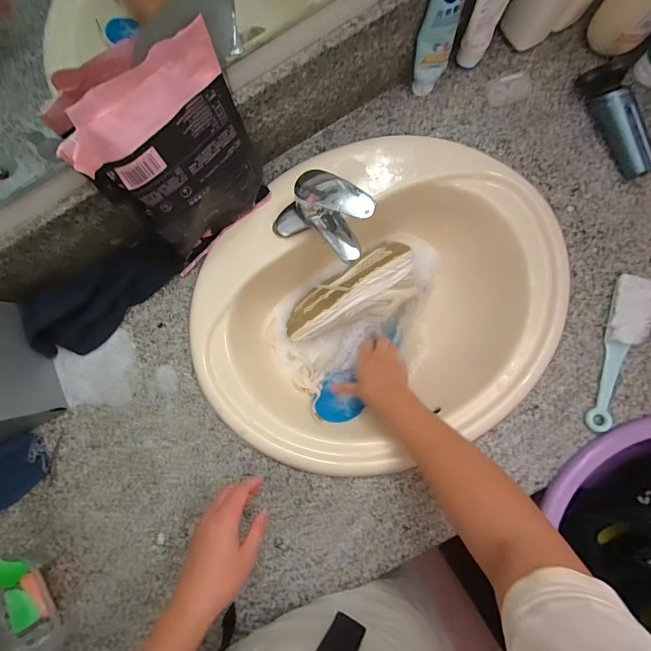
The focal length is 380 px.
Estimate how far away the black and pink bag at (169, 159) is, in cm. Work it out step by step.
Edge pixels: (109, 48), (194, 265)
Actual size ≈ 28.8 cm
Size in pixels = sqrt((194 - 109)^2 + (265 - 48)^2) = 233 px
Depth = focal length * actual size / size in pixels = 380 * 28.8 / 233 = 47.0 cm
